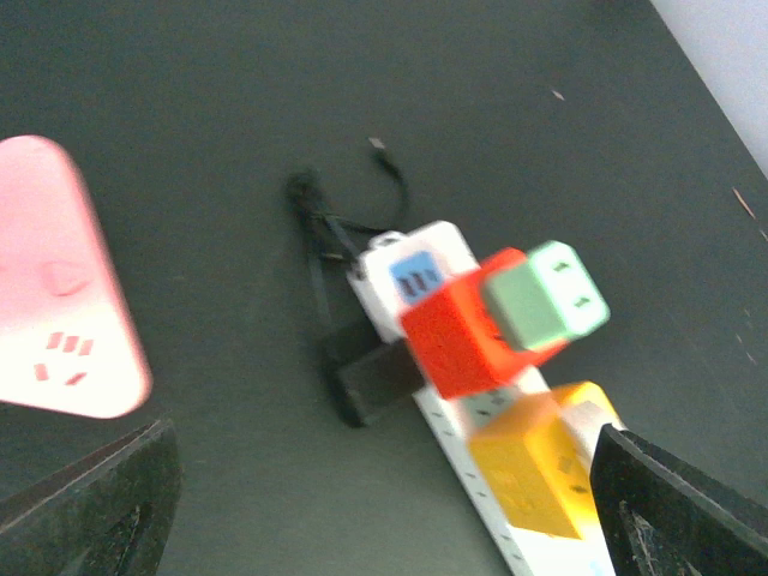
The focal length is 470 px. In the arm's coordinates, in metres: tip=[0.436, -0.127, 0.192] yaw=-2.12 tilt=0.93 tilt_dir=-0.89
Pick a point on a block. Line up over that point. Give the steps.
Block: pixel (545, 300)
Spot straight below the gripper: (249, 477)
Offset right in the picture ~ 0.099 m
Offset up in the picture ~ 0.071 m
Picture right, in the arm's axes = (cos(yaw), sin(yaw)) = (cos(-2.12), sin(-2.12)) = (-0.522, -0.853)
Picture up, in the arm's axes = (-sin(yaw), cos(yaw)) = (0.853, -0.522)
Move = offset right * picture right + offset up * picture up = 0.099 * (-0.522, -0.853) + 0.071 * (0.853, -0.522) = (0.009, -0.122) m
Goal = tip + move = (0.436, -0.127) + (0.009, -0.122) = (0.445, -0.249) m
Length of the move = sqrt(0.009**2 + (-0.122)**2) = 0.122 m
Lined up to begin with (within 0.02 m)? 0.122 >= 0.02, so no
